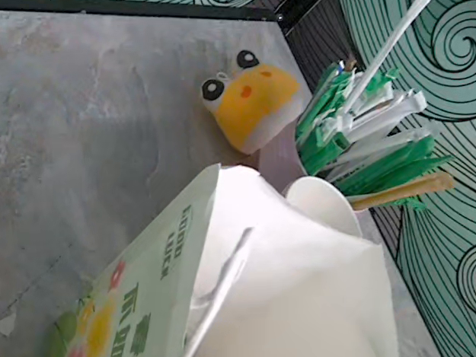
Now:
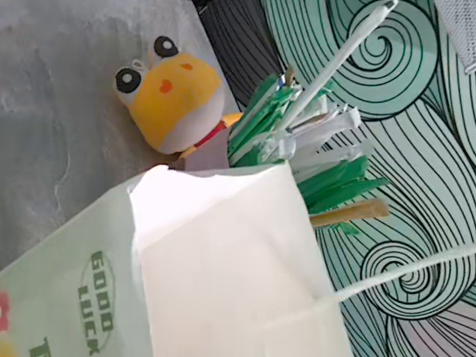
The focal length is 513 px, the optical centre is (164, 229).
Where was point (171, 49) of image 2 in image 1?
[252, 60]
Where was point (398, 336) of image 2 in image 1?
out of view
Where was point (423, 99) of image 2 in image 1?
out of view
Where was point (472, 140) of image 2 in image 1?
out of view
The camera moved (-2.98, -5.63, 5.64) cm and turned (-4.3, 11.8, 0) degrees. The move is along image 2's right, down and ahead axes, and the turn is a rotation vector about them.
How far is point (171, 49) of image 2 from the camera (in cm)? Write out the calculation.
In image 1: (252, 60)
Lens distortion: small, but non-square pixels can throw off triangulation
Depth: about 58.0 cm
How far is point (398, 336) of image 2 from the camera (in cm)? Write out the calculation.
In image 1: out of view, so can't triangulate
Depth: about 76.3 cm
